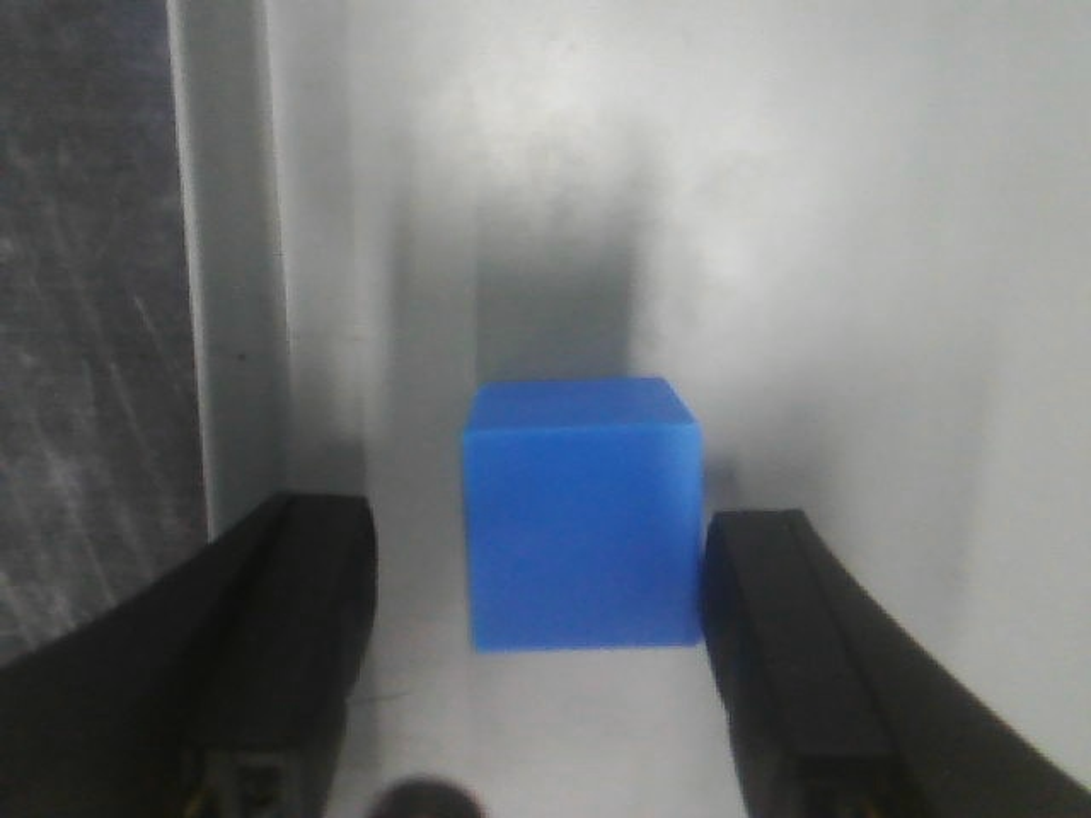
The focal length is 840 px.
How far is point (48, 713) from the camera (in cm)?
6.8
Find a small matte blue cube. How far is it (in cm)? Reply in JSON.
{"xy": [582, 469], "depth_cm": 11.9}
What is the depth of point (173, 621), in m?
0.083
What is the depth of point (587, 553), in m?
0.121
